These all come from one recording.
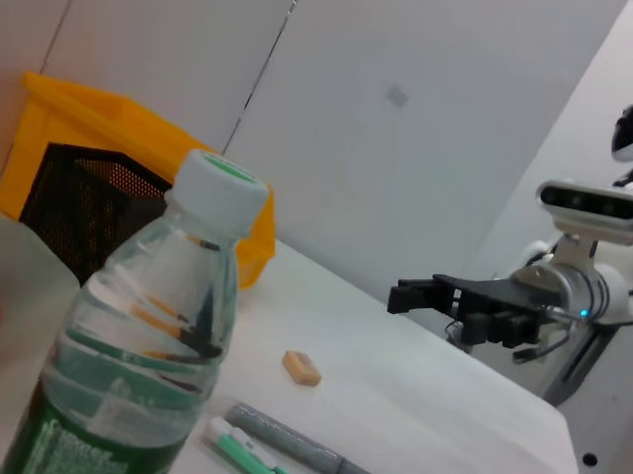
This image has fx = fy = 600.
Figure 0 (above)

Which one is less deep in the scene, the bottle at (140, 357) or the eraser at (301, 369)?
the bottle

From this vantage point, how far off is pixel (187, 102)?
about 77 cm

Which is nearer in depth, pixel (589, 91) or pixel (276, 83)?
pixel (276, 83)

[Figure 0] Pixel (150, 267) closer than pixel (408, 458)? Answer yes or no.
yes

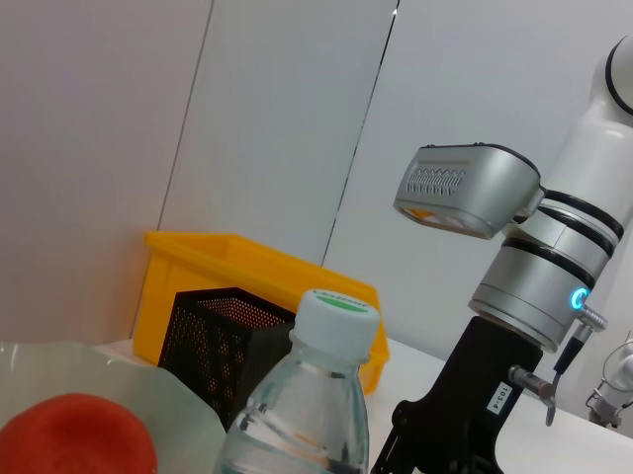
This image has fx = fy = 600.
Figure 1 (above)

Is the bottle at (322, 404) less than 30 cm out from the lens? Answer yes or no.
yes

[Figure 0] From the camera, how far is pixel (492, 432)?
about 60 cm

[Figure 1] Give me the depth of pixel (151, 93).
about 54 cm

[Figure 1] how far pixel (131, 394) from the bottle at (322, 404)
about 23 cm

